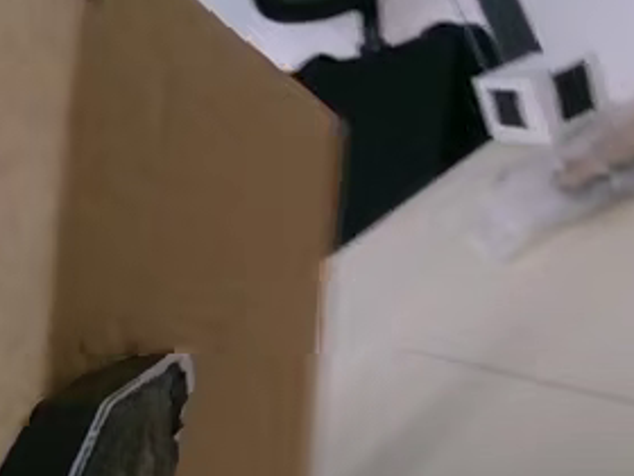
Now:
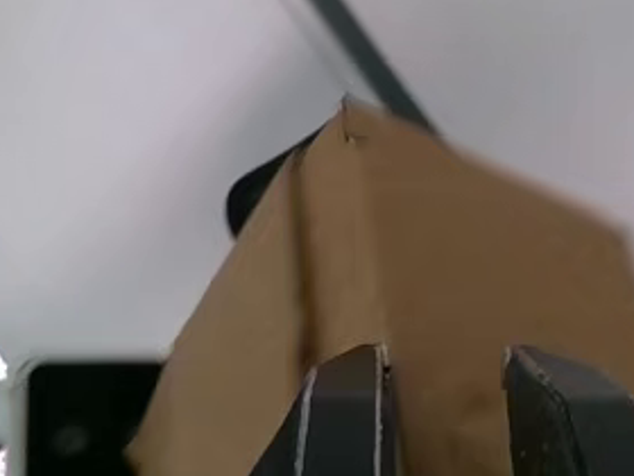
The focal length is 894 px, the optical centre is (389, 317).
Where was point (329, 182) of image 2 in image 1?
moved
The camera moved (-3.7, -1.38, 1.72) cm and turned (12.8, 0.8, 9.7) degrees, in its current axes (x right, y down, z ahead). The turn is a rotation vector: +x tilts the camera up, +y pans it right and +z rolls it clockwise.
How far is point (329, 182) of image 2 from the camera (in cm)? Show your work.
Same point in image 1: it moved, so can't triangulate
Depth ≈ 12.3 cm
